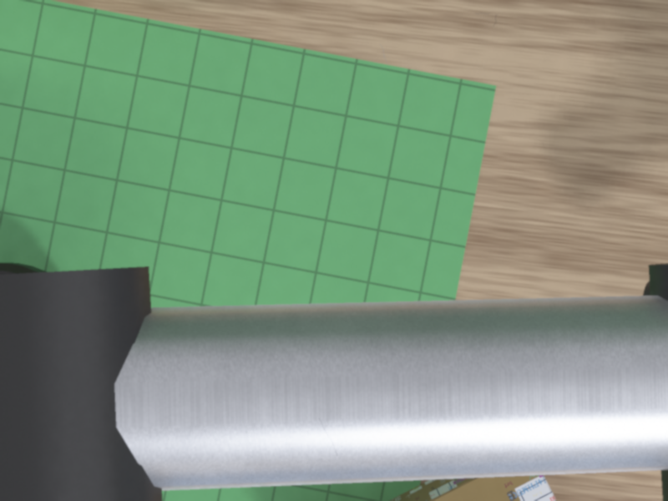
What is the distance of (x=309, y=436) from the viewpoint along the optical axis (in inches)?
18.70

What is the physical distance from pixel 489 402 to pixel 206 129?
0.426m

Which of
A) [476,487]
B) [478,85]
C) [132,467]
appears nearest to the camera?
[132,467]

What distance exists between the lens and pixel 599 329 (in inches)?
19.41

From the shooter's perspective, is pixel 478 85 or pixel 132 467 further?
pixel 478 85

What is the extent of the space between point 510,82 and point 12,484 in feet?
1.590

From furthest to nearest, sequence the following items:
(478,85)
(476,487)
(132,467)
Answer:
(478,85) > (476,487) > (132,467)

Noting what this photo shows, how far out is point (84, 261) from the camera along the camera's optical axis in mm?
880

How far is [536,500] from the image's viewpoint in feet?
2.676

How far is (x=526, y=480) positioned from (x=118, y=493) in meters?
0.384

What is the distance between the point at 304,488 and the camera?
0.880 metres

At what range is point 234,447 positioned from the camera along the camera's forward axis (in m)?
0.473

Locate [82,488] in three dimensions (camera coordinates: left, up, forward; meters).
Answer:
(0.066, -0.062, 0.457)

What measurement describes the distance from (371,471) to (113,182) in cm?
42.3

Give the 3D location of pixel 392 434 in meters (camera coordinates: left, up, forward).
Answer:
(-0.016, -0.051, 0.479)

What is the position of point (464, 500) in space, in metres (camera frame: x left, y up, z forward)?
(-0.061, -0.117, 0.816)

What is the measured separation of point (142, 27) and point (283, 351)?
17.20 inches

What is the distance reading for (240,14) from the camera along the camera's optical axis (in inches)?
34.71

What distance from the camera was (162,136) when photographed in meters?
0.881

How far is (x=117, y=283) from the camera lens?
1.533 ft

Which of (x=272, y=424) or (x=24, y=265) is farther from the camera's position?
(x=24, y=265)

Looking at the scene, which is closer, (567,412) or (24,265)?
(567,412)

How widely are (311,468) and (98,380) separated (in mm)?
66
